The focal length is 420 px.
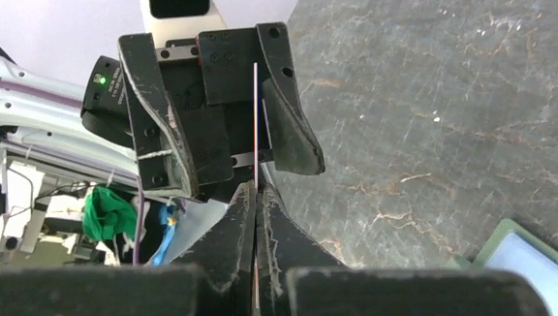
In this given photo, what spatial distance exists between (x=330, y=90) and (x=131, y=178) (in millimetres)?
570

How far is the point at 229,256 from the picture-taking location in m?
0.083

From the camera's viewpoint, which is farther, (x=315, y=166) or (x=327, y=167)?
(x=327, y=167)

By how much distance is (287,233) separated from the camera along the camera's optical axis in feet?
0.317

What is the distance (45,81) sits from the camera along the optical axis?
16.32 inches

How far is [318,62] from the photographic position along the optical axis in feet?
1.967

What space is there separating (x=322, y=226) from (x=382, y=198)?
95 mm

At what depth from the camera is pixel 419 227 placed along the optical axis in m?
0.345

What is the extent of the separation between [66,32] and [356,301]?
855 mm

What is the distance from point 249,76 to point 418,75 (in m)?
0.197

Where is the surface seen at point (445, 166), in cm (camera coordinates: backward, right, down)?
(-34.1, 13.3, 0.6)

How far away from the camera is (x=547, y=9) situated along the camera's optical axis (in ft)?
0.992

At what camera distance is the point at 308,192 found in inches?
20.30

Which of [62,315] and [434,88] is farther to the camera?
[434,88]

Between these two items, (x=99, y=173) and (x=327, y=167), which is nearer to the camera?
(x=327, y=167)

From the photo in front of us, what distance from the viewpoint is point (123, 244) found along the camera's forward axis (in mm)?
1020

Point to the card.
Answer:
[255,117]

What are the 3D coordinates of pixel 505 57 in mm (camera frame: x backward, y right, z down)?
(-322, 172, -76)
